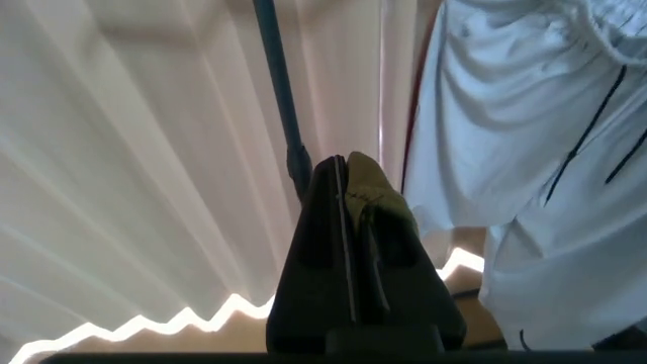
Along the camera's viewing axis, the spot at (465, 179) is 0.662m out.
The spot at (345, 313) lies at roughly 0.071m from the camera.
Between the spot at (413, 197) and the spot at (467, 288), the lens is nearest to the spot at (413, 197).
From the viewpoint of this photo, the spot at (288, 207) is 0.809m away.
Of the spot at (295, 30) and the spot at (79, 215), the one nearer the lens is the spot at (295, 30).
